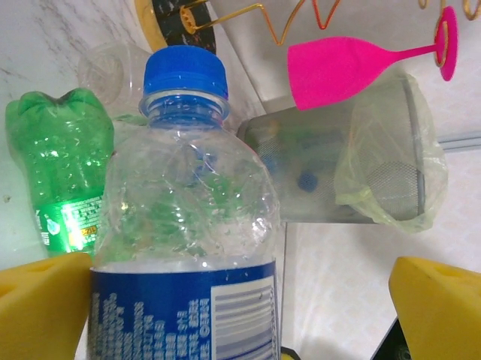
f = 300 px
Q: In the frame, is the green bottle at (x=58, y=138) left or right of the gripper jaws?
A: left
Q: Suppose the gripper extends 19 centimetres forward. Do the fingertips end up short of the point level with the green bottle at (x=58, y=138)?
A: nope
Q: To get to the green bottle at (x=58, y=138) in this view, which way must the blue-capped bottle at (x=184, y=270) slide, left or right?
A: left
